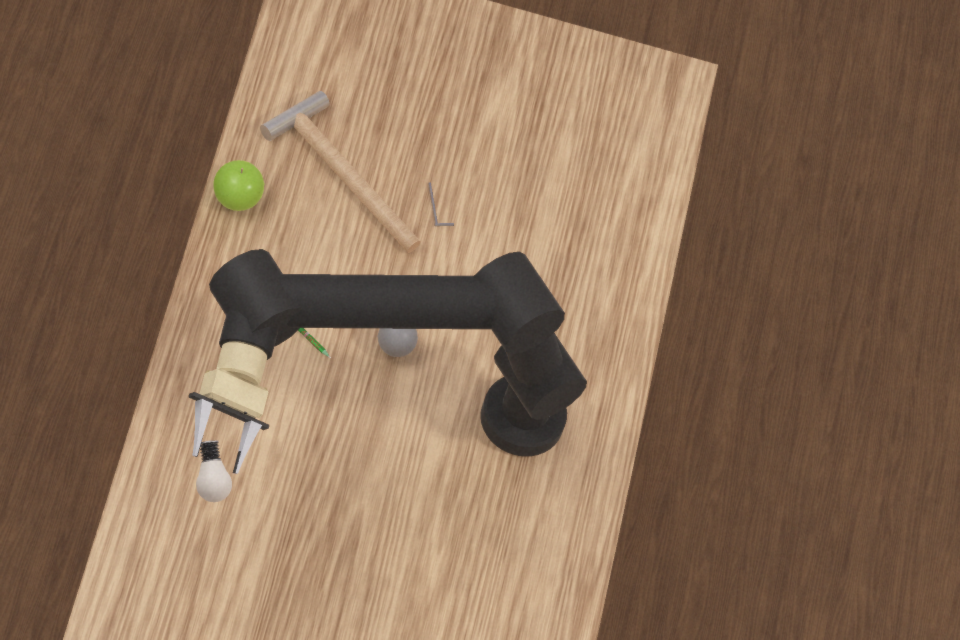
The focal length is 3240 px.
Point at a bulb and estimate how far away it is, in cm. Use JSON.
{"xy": [212, 474], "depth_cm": 409.6}
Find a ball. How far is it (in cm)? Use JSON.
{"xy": [397, 341], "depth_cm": 455.9}
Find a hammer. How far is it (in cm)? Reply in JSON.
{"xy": [338, 163], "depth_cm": 472.8}
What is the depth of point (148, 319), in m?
5.473
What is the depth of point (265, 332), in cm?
416.0
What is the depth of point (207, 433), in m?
4.484
